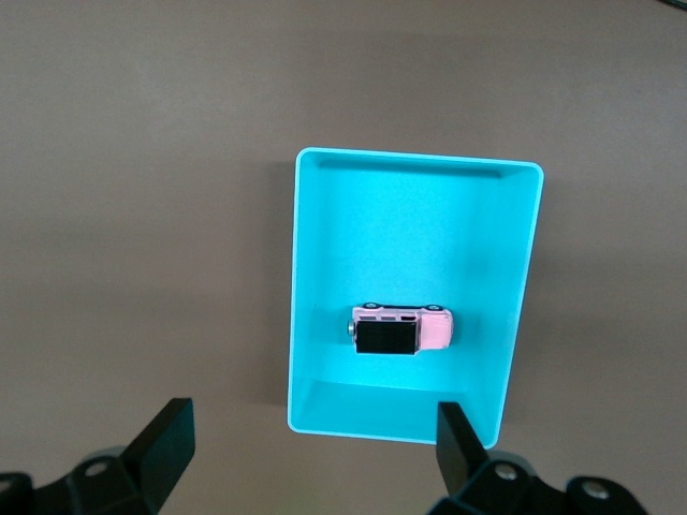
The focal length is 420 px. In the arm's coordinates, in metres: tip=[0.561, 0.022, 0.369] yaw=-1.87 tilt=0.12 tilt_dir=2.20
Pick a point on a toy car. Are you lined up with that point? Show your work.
Toy car: pixel (382, 329)
Spot straight below the gripper: (354, 245)
Error right in the image ≈ 0.034 m
Error up in the image ≈ -0.094 m
Image right, in the arm's axes = (cos(yaw), sin(yaw)) = (cos(-1.87), sin(-1.87)) = (-0.295, -0.956)
Image up, in the arm's axes = (-sin(yaw), cos(yaw)) = (0.956, -0.295)
Move = error right * image right + error up * image up = 0.034 * (-0.295, -0.956) + (-0.094) * (0.956, -0.295) = (-0.100, -0.005) m
Goal = tip + move = (0.561, 0.022) + (-0.100, -0.005) = (0.461, 0.017) m
Distance to move = sqrt((-0.100)^2 + (-0.005)^2) = 0.100 m
Lined up (within 0.02 m)? 0.100 >= 0.02, so no
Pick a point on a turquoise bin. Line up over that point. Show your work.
Turquoise bin: pixel (409, 230)
Spot straight below the gripper: (354, 245)
Error right in the image ≈ 0.068 m
Error up in the image ≈ 0.019 m
Image right, in the arm's axes = (cos(yaw), sin(yaw)) = (cos(-1.87), sin(-1.87)) = (-0.295, -0.956)
Image up, in the arm's axes = (-sin(yaw), cos(yaw)) = (0.956, -0.295)
Move = error right * image right + error up * image up = 0.068 * (-0.295, -0.956) + 0.019 * (0.956, -0.295) = (-0.002, -0.071) m
Goal = tip + move = (0.561, 0.022) + (-0.002, -0.071) = (0.559, -0.049) m
Distance to move = sqrt((-0.002)^2 + (-0.071)^2) = 0.071 m
Lined up before the move (within 0.02 m)? 0.071 >= 0.02, so no
